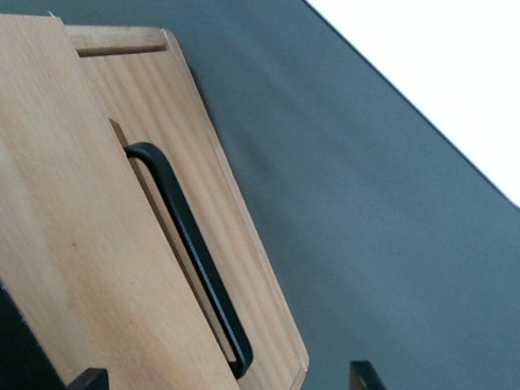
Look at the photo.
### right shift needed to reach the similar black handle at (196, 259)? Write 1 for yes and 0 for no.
0

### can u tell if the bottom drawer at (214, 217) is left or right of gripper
Left

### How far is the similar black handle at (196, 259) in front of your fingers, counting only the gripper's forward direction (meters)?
Approximately 0.094m

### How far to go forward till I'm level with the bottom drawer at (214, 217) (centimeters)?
Approximately 17.6cm

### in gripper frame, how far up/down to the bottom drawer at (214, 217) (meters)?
Up by 0.039m

